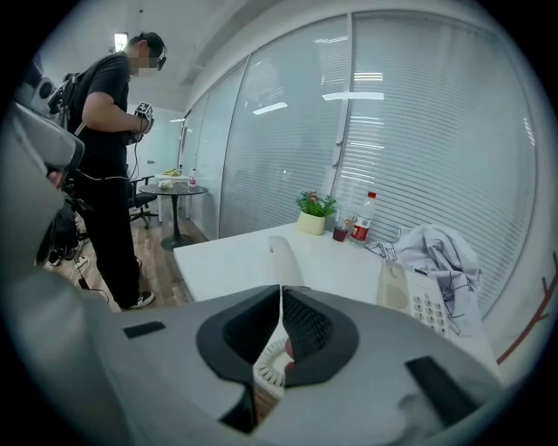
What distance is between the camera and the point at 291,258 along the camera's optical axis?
274mm

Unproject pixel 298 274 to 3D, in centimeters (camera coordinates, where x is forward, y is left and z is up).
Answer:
(23.9, -3.7, -10.4)

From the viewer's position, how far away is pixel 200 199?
1.754m

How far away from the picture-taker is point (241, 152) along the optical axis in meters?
1.024

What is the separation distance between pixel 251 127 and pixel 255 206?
646 mm

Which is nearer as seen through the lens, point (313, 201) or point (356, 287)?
point (356, 287)

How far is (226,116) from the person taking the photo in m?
1.149

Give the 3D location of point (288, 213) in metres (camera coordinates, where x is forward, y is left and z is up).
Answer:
(0.795, -0.056, 0.040)

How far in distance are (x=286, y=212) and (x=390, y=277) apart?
0.641 metres

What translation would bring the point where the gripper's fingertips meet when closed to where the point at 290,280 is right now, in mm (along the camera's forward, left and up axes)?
(117, -28, -54)

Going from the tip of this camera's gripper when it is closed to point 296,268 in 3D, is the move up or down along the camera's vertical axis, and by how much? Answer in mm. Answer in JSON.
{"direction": "down", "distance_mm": 43}

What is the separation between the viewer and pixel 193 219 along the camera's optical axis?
2.161 m

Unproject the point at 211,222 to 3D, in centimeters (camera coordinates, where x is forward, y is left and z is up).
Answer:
(157.1, 86.5, -2.7)

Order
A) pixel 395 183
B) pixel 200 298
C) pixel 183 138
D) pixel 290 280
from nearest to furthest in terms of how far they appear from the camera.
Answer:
pixel 200 298, pixel 290 280, pixel 395 183, pixel 183 138

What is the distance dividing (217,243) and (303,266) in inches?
9.26

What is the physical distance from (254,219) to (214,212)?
0.750 meters

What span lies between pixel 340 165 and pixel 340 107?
313mm

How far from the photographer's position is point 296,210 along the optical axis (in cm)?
75.6

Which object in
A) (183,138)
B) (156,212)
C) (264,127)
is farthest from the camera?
(183,138)

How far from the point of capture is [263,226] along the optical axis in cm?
94.7

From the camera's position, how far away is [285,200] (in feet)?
2.615

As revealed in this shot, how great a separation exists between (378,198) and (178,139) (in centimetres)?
430.7

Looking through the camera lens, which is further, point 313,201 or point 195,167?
point 195,167

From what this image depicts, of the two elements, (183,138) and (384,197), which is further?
(183,138)

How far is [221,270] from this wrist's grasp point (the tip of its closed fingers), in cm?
18.2

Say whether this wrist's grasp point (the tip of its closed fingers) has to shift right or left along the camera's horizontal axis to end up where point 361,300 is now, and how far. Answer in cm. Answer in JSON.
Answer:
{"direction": "right", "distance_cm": 17.5}

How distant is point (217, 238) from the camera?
1.490 metres
